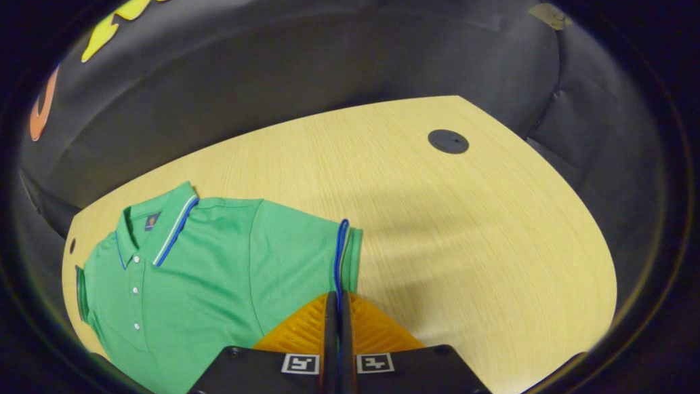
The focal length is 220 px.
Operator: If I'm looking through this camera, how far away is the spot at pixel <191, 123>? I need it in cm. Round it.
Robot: 26
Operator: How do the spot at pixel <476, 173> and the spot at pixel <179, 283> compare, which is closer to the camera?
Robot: spot at pixel <179, 283>
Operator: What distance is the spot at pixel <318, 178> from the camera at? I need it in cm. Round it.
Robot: 23
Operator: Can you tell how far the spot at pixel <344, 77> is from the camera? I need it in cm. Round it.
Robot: 29
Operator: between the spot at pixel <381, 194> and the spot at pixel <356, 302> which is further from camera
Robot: spot at pixel <381, 194>
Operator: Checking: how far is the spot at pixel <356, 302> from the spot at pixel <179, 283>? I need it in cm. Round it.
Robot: 17
